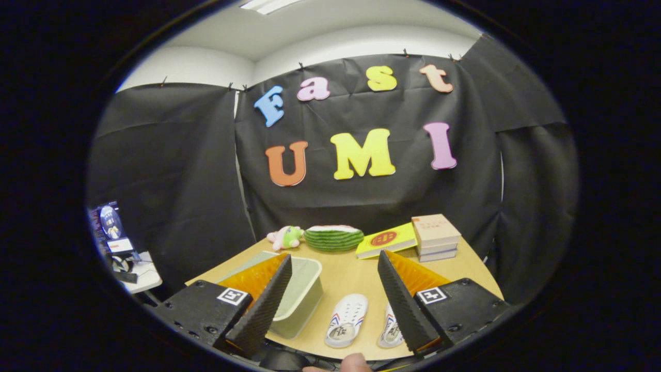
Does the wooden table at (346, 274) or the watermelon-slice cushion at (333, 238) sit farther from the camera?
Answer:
the watermelon-slice cushion
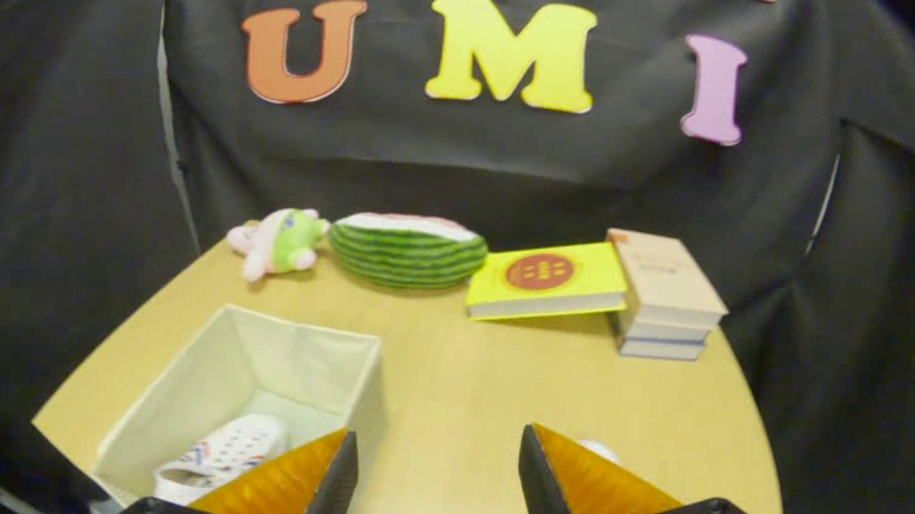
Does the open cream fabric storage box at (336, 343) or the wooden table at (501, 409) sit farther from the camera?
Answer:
the wooden table
